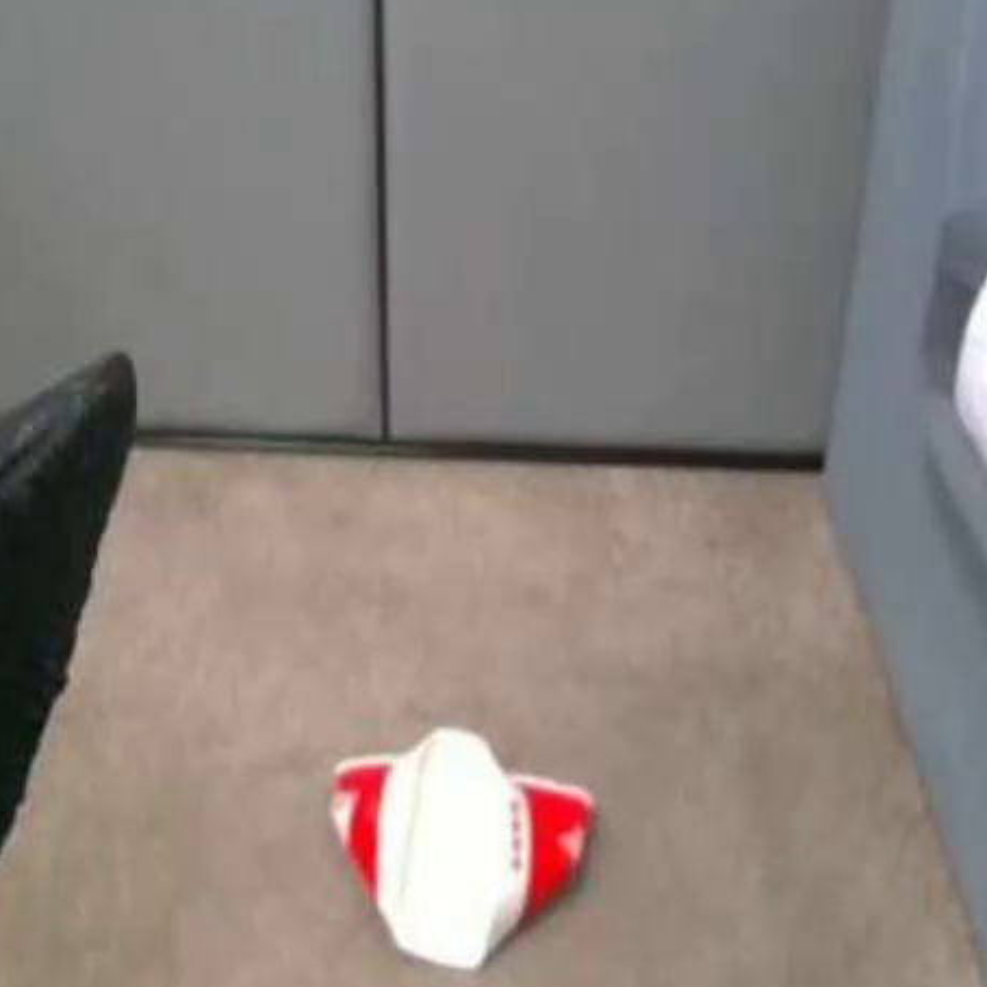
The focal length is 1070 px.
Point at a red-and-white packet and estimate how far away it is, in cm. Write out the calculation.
Position in the image: (460, 847)
Opposite edges: (335, 789), (551, 900)
Size in pixels = sqrt((551 - 335)^2 + (900 - 789)^2) = 243 px
Physical size: about 14.5 cm
Distance from the camera = focal length * physical size / size in pixels = 1070 * 14.5 / 243 = 63.8 cm
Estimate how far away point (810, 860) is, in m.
0.69
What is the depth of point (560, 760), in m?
0.74
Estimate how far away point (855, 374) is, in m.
0.92
